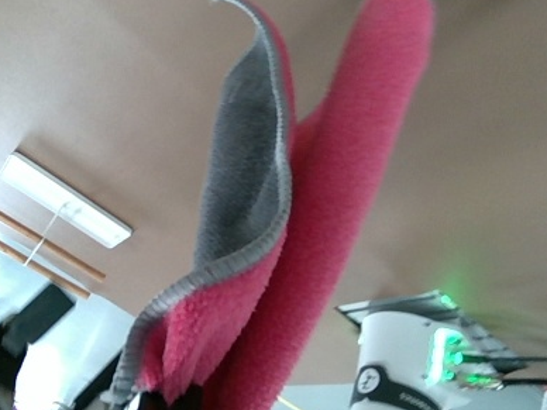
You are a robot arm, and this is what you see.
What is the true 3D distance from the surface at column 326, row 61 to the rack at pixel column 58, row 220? Roughly 69.5 cm.
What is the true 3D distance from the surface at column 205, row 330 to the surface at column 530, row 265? Roughly 61.1 cm.
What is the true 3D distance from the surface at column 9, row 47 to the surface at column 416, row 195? Roughly 52.6 cm.
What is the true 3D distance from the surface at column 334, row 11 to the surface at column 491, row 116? Roughly 17.1 cm.
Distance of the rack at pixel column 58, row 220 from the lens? Roughly 101.6 cm.
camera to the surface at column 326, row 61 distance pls Roughly 52.5 cm.
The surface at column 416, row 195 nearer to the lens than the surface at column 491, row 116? Nope.
